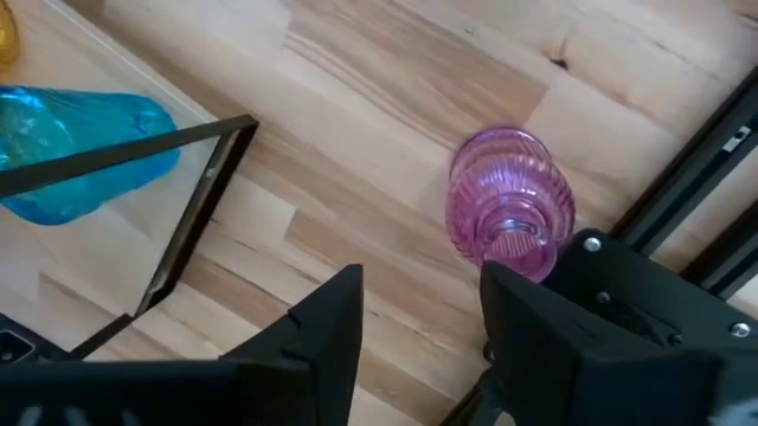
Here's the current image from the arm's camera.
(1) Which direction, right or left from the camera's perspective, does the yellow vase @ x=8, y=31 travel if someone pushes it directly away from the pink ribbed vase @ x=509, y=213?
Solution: left
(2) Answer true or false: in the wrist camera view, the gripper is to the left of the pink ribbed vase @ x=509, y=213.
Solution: true
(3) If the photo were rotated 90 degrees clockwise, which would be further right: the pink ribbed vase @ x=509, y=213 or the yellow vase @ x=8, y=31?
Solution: the yellow vase
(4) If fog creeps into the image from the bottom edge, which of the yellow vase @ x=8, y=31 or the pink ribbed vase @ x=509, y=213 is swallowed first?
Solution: the pink ribbed vase
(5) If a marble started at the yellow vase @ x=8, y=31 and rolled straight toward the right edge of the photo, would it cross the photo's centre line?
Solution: yes
